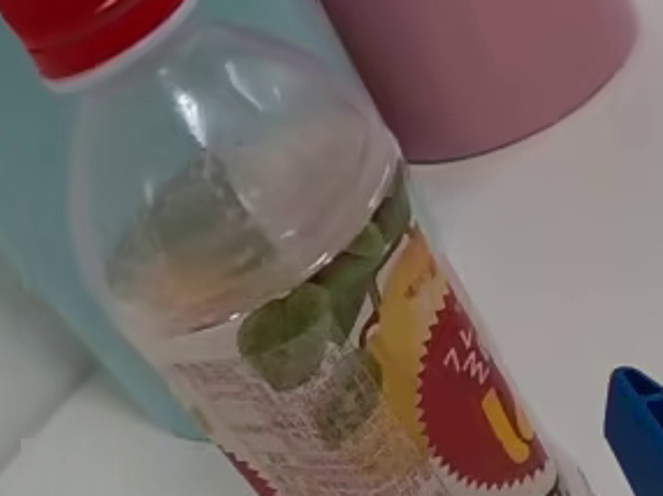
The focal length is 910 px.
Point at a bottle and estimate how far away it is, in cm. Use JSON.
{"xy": [258, 230], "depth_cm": 15.9}
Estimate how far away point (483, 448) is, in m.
0.19
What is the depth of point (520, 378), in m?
0.29
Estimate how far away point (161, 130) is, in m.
0.16
